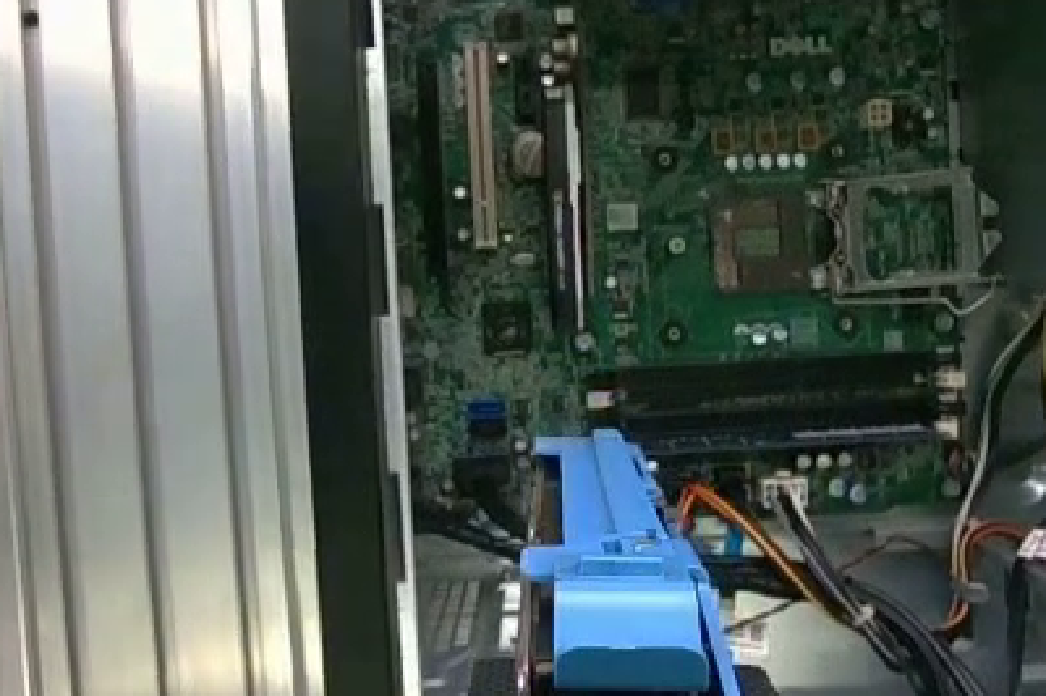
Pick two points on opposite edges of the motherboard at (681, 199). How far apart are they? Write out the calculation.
Physical size ≈ 20.4 cm
Endpoints: (676, 482), (686, 3)
Size in pixels = √((686 - 676)² + (482 - 3)²) = 479 px
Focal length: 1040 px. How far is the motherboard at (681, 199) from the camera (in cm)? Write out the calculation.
Distance = focal length × physical size / size in pixels = 1040 × 20.4 / 479 = 44.3 cm
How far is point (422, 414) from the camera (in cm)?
44.3
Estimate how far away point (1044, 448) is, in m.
0.457
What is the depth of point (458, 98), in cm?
44.3
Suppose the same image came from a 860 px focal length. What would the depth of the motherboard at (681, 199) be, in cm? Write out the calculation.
Distance = focal length × physical size / size in pixels = 860 × 20.4 / 479 = 36.6 cm
